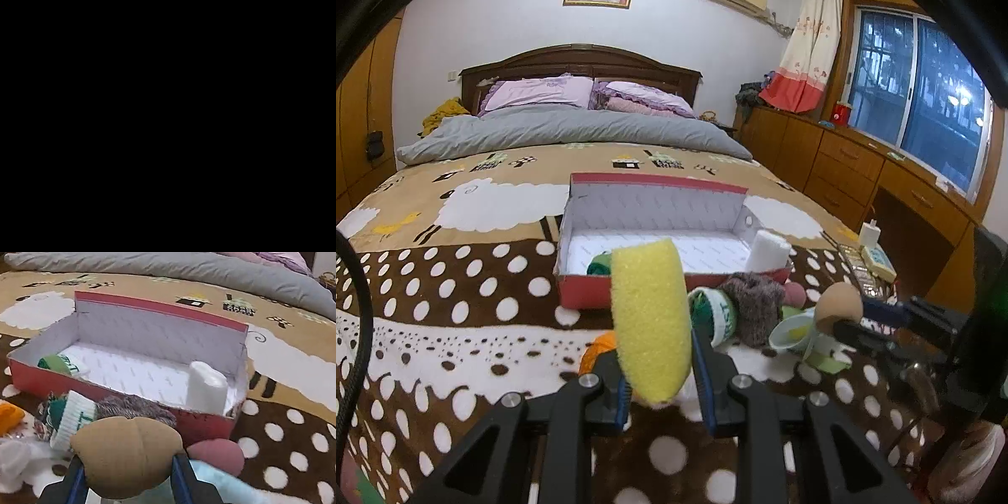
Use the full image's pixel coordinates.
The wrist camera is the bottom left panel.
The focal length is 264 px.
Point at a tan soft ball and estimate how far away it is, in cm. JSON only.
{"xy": [127, 457], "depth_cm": 11.0}
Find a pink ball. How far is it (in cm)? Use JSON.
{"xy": [217, 457], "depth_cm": 21.8}
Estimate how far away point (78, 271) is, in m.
1.089
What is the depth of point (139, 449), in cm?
11.3
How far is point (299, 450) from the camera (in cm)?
25.5
